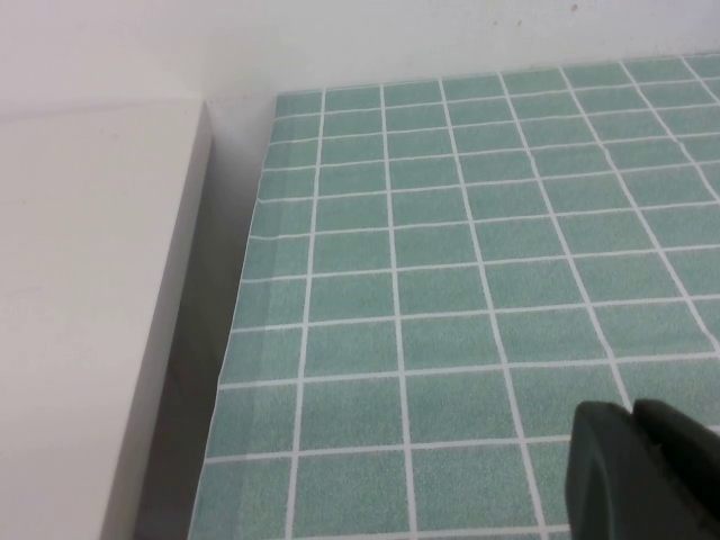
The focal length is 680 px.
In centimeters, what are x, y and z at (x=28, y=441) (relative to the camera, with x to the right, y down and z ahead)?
(-14.2, 7.0, 29.3)

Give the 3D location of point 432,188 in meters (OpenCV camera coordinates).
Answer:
(0.046, -0.058, 0.446)

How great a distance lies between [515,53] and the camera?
1.781 ft

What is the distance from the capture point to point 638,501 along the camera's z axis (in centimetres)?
8.2

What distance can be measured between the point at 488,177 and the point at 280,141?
162 mm

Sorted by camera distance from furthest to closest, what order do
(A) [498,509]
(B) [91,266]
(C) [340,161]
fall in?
(C) [340,161]
(B) [91,266]
(A) [498,509]

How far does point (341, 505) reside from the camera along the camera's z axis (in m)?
0.27

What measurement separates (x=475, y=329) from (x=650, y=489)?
0.26 m

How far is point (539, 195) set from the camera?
16.77 inches

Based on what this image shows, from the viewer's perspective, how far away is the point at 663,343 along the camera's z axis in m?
0.32

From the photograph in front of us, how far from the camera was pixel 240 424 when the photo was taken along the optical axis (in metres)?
0.31

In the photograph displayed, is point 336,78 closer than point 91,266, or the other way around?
point 91,266

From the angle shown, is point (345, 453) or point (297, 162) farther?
point (297, 162)

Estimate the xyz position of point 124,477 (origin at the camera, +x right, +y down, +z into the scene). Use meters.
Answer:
(-0.098, 0.083, 0.284)

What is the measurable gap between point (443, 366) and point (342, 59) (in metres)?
0.31

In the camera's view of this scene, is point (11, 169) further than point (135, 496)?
Yes

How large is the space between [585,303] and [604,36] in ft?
0.94

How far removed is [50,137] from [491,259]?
13.77 inches

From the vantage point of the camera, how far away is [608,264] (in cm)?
36.9

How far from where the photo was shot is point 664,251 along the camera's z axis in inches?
14.65

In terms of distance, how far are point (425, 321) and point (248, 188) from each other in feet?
0.99

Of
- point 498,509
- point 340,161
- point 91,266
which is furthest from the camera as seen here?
point 340,161

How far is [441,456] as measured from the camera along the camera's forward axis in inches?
11.20
